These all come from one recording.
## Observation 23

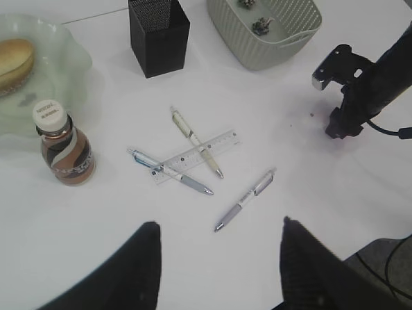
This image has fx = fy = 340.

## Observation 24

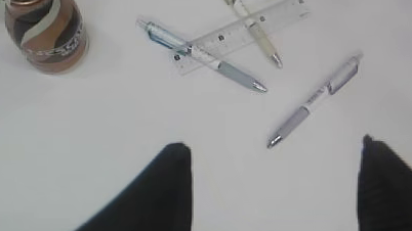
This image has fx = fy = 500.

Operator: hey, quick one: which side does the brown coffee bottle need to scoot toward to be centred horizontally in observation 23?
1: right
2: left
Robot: 1
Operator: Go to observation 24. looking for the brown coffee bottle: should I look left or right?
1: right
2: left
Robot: 2
